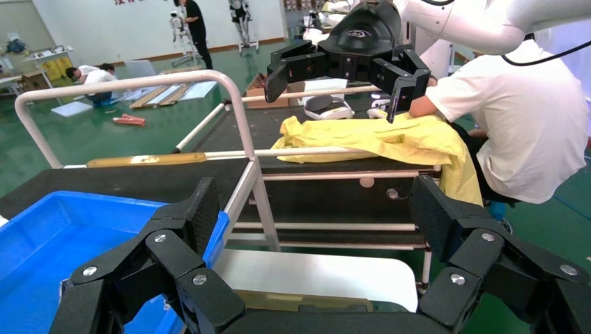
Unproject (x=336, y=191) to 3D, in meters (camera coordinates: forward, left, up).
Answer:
(1.645, -0.220, -0.110)

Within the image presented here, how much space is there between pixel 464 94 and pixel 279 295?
0.986m

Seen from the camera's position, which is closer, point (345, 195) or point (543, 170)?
point (543, 170)

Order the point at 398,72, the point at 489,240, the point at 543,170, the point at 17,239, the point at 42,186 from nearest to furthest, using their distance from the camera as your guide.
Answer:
the point at 489,240 → the point at 398,72 → the point at 17,239 → the point at 42,186 → the point at 543,170

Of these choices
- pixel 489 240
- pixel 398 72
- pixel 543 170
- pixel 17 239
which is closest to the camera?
pixel 489 240

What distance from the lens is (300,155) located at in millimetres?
1202

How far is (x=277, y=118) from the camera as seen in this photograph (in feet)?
5.421

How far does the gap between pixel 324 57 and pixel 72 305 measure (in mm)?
296

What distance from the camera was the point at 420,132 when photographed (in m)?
1.077

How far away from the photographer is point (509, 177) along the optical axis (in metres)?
1.134

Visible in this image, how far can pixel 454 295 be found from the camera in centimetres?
7.8

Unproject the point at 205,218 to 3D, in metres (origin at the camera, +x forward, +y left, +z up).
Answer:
(0.138, 0.041, -0.022)

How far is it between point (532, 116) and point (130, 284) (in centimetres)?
129.1

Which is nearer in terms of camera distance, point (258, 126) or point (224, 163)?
point (224, 163)

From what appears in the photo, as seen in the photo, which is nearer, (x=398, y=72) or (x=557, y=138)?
(x=398, y=72)

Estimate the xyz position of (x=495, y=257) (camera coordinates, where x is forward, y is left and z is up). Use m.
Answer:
(0.094, -0.062, -0.027)

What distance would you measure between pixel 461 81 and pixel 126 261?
129.7cm

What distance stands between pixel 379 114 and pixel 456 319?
4.662 feet

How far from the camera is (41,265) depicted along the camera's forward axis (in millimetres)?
531

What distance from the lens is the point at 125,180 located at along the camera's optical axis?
79.6 cm

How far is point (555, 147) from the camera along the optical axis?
1.043 m

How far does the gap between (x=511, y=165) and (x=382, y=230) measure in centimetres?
57.5

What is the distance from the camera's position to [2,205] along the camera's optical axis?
28.79 inches
